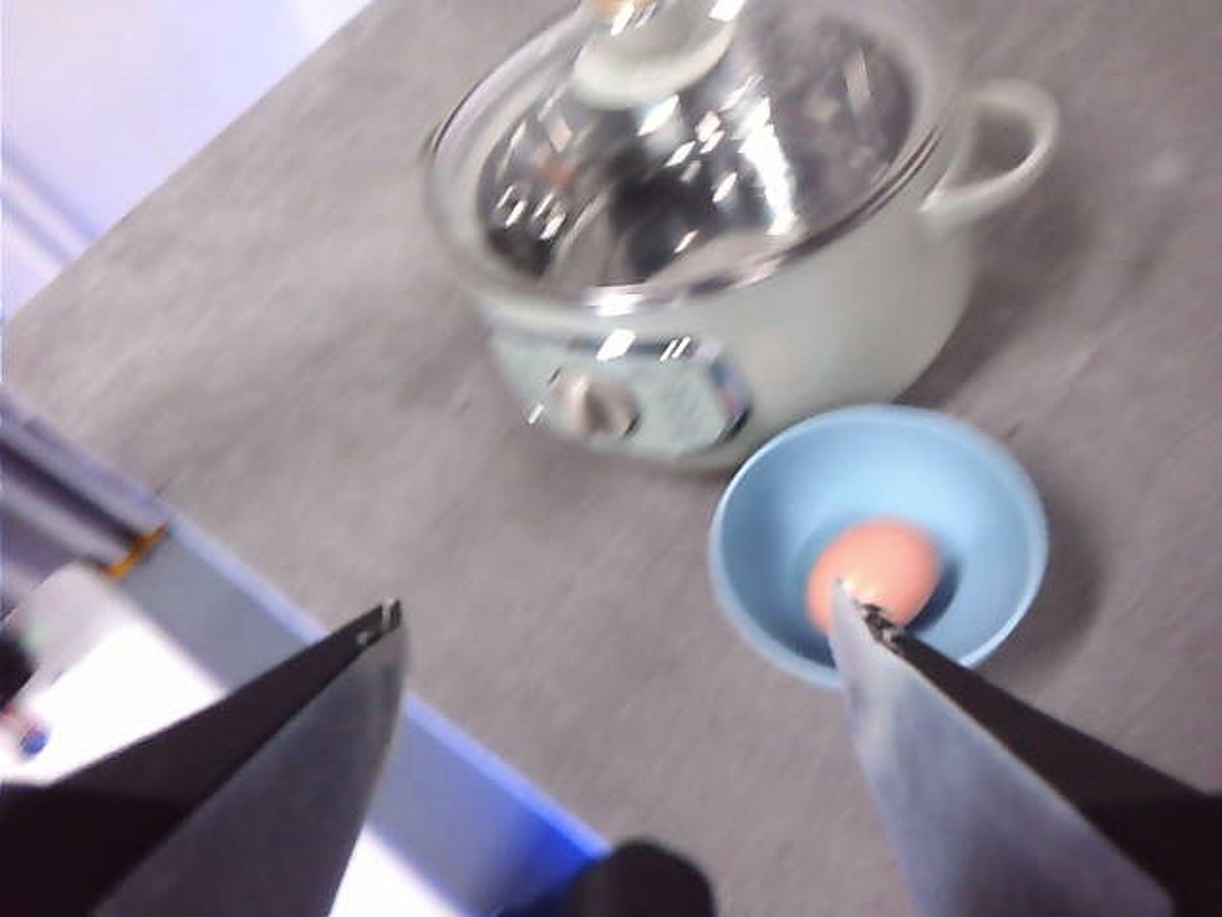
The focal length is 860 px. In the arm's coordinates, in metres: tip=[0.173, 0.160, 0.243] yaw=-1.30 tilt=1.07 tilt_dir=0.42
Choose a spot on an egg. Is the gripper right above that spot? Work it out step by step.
Egg: pixel (875, 566)
Going straight down, the gripper lands: below the image
Offset right in the image ≈ 0.051 m
Offset up in the image ≈ 0.117 m
Image right, in the arm's axes = (cos(yaw), sin(yaw)) = (cos(-1.30), sin(-1.30)) = (0.267, -0.964)
Image up, in the arm's axes = (-sin(yaw), cos(yaw)) = (0.964, 0.267)
Move = offset right · image right + offset up · image up = 0.051 · (0.267, -0.964) + 0.117 · (0.964, 0.267) = (0.126, -0.018) m
New position = tip + move = (0.173, 0.160) + (0.126, -0.018) = (0.299, 0.142) m
Distance to move = √(0.126² + (-0.018)²) = 0.127 m
Lined up (within 0.02 m)? 0.127 ≥ 0.02, so no
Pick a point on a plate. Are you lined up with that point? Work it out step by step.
Plate: pixel (957, 490)
Going straight down, the gripper lands: below the image
Offset right in the image ≈ 0.090 m
Offset up in the image ≈ 0.151 m
Image right, in the arm's axes = (cos(yaw), sin(yaw)) = (cos(-1.30), sin(-1.30)) = (0.267, -0.964)
Image up, in the arm's axes = (-sin(yaw), cos(yaw)) = (0.964, 0.267)
Move = offset right · image right + offset up · image up = 0.090 · (0.267, -0.964) + 0.151 · (0.964, 0.267) = (0.170, -0.046) m
New position = tip + move = (0.173, 0.160) + (0.170, -0.046) = (0.343, 0.114) m
Distance to move = √(0.170² + (-0.046)²) = 0.176 m
Lined up (within 0.02 m)? 0.176 ≥ 0.02, so no
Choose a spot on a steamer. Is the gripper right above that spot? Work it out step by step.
Steamer: pixel (764, 325)
Going straight down, the gripper lands: below the image
Offset right in the image ≈ 0.024 m
Offset up in the image ≈ 0.183 m
Image right, in the arm's axes = (cos(yaw), sin(yaw)) = (cos(-1.30), sin(-1.30)) = (0.267, -0.964)
Image up, in the arm's axes = (-sin(yaw), cos(yaw)) = (0.964, 0.267)
Move = offset right · image right + offset up · image up = 0.024 · (0.267, -0.964) + 0.183 · (0.964, 0.267) = (0.183, 0.026) m
New position = tip + move = (0.173, 0.160) + (0.183, 0.026) = (0.356, 0.186) m
Distance to move = √(0.183² + 0.026²) = 0.185 m
Lined up (within 0.02 m)? 0.185 ≥ 0.02, so no
